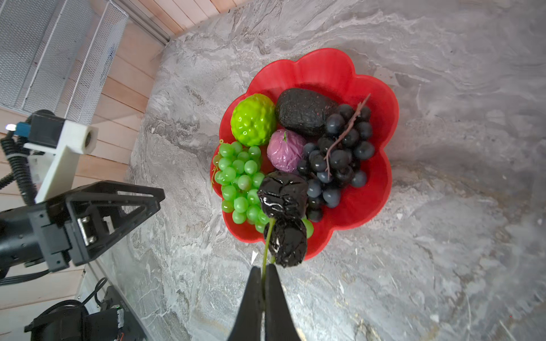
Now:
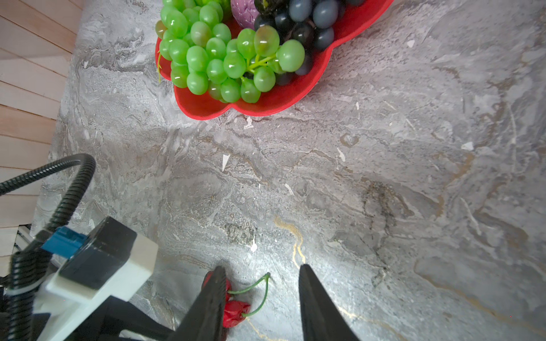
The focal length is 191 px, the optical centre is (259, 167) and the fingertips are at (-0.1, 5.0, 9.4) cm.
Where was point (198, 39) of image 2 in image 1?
[242, 186]
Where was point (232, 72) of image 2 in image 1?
[263, 221]
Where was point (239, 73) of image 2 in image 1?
[268, 222]
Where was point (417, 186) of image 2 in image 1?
[395, 336]
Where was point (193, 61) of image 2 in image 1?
[238, 207]
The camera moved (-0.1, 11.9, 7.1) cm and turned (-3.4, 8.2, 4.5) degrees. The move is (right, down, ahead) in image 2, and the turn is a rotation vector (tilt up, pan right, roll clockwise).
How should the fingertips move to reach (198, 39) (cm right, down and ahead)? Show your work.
Match in image 1: (242, 186)
Lens distortion: small
Corrected for the turn = (242, 186) rotated by (3.4, -8.2, -4.5) degrees = (215, 177)
Parallax in y = 177 - 39 = 138 px
Pixels from centre = 177 - 167 = 10 px
Depth = (focal length * move down - pixels from centre * move ahead) / parallax = (191 * 11.9 - 10 * 7.1) / 138 = (2272.9 - 71) / 138 = 2201.9 / 138 = 16.0 cm
Right of the camera ~ -5.1 cm
Down from the camera ~ -10.1 cm
Offset = (right, down, depth) - fingertips = (-5.1, -10.1, 16.0) - (-0.1, 5.0, 9.4) = (-5.0, -15.1, 6.6) cm
Between the fingers? no
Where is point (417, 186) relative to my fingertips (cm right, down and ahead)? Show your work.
Match in image 1: (395, 336)
Lens distortion: small, but non-square pixels can throw off triangulation
Estimated depth ~ 14.0 cm
Right of the camera = (x - centre x) * depth / focal length = (417 - 259) * 14.0 / 191 = 11.6 cm
Down from the camera = (y - centre y) * depth / focal length = (186 - 167) * 14.0 / 191 = 1.4 cm
Offset = (right, down, depth) - fingertips = (11.6, 1.4, 14.0) - (-0.1, 5.0, 9.4) = (11.7, -3.6, 4.6) cm
Between the fingers? no
